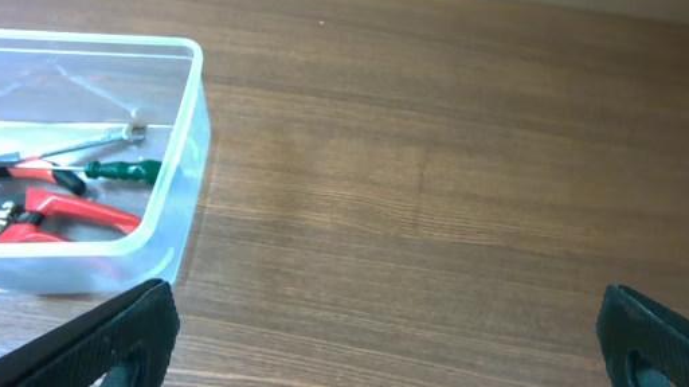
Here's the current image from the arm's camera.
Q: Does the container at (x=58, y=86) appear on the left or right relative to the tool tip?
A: left
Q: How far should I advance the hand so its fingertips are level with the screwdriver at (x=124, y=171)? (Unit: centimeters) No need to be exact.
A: 24
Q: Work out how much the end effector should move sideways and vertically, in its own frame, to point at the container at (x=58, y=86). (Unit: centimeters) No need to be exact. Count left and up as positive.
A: [29, -4]
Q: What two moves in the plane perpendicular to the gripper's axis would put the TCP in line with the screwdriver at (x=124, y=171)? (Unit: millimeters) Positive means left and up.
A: [220, -99]
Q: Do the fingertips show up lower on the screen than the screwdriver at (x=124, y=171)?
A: yes
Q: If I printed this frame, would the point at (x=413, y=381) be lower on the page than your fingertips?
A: yes
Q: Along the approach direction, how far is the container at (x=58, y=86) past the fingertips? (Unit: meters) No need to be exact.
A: 0.29
